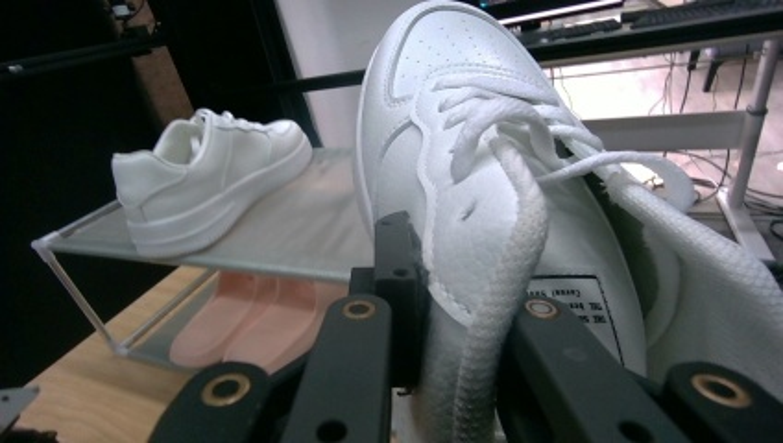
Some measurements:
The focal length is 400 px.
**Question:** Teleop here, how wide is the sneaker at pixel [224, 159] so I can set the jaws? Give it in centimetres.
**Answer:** Roughly 12.1 centimetres.

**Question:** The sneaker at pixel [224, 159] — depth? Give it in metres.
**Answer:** Roughly 0.397 metres.

